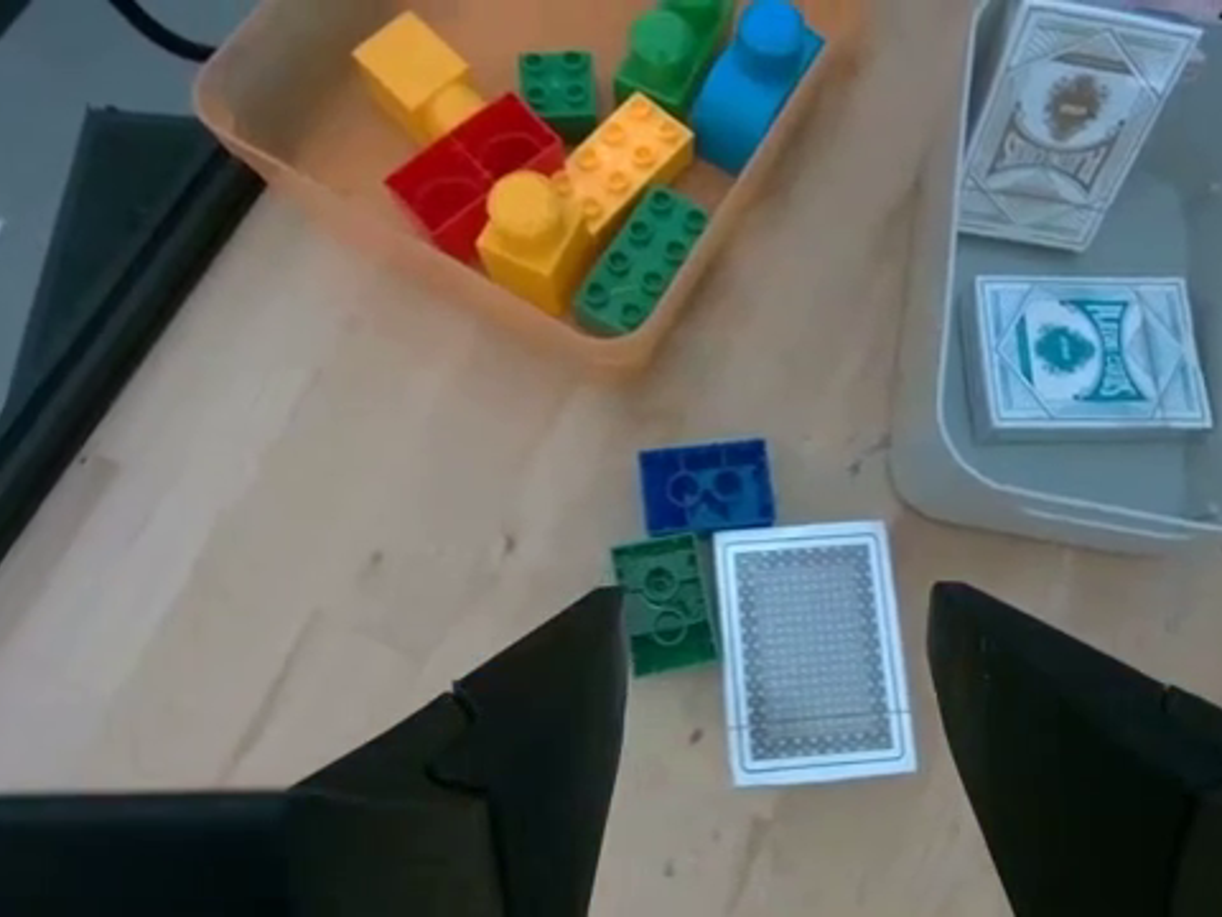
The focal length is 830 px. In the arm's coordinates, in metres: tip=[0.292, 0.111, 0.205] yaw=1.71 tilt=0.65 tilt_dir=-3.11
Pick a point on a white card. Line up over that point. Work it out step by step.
White card: at (818, 645)
Spot straight below the gripper: (683, 683)
Gap right in the image ≈ 0.048 m
Gap up in the image ≈ 0.012 m
Image right, in the arm's axes = (cos(yaw), sin(yaw)) = (cos(1.71), sin(1.71)) = (-0.139, 0.990)
Image up, in the arm's axes = (-sin(yaw), cos(yaw)) = (-0.990, -0.139)
Move = gap right × image right + gap up × image up = 0.048 × (-0.139, 0.990) + 0.012 × (-0.990, -0.139) = (-0.019, 0.046) m
New position = tip + move = (0.292, 0.111) + (-0.019, 0.046) = (0.273, 0.157) m
Length of the move = √((-0.019)² + 0.046²) = 0.050 m
Lined up before moving (within 0.02 m)? 0.050 ≥ 0.02, so no
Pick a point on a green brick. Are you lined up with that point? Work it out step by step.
Green brick: at (663, 607)
Spot straight below the gripper: (683, 683)
Gap right in the image ≈ -0.009 m
Gap up in the image ≈ 0.024 m
Image right, in the arm's axes = (cos(yaw), sin(yaw)) = (cos(1.71), sin(1.71)) = (-0.139, 0.990)
Image up, in the arm's axes = (-sin(yaw), cos(yaw)) = (-0.990, -0.139)
Move = gap right × image right + gap up × image up = -0.009 × (-0.139, 0.990) + 0.024 × (-0.990, -0.139) = (-0.023, -0.012) m
New position = tip + move = (0.292, 0.111) + (-0.023, -0.012) = (0.269, 0.099) m
Length of the move = √((-0.023)² + (-0.012)²) = 0.026 m
Lined up (within 0.02 m)? 0.026 ≥ 0.02, so no
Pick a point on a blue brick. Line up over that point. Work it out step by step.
Blue brick: at (706, 485)
Spot straight below the gripper: (683, 683)
Gap right in the image ≈ 0.007 m
Gap up in the image ≈ 0.072 m
Image right, in the arm's axes = (cos(yaw), sin(yaw)) = (cos(1.71), sin(1.71)) = (-0.139, 0.990)
Image up, in the arm's axes = (-sin(yaw), cos(yaw)) = (-0.990, -0.139)
Move = gap right × image right + gap up × image up = 0.007 × (-0.139, 0.990) + 0.072 × (-0.990, -0.139) = (-0.072, -0.003) m
New position = tip + move = (0.292, 0.111) + (-0.072, -0.003) = (0.220, 0.108) m
Length of the move = √((-0.072)² + (-0.003)²) = 0.072 m
Lined up before moving (within 0.02 m)? 0.072 ≥ 0.02, so no
